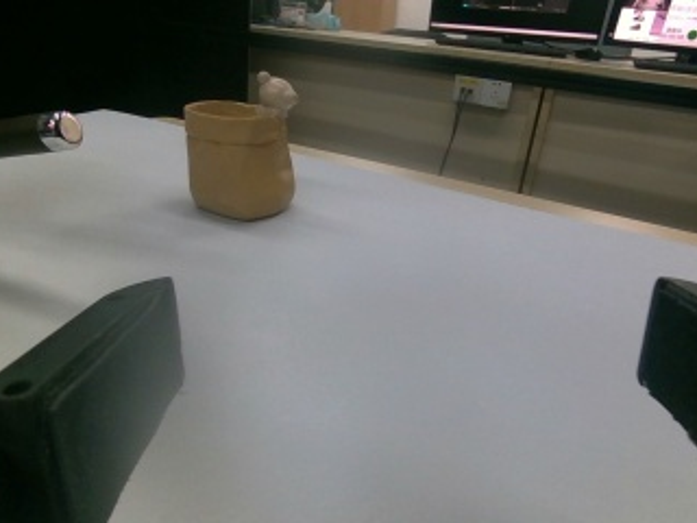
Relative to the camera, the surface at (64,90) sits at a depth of 111 centimetres.
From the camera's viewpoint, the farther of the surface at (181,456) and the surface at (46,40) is the surface at (46,40).
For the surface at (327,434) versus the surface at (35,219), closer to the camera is the surface at (327,434).
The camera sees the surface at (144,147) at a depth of 53 centimetres.
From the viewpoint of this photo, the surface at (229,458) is 18 centimetres away.
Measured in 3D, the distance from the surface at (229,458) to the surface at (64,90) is 121 centimetres.
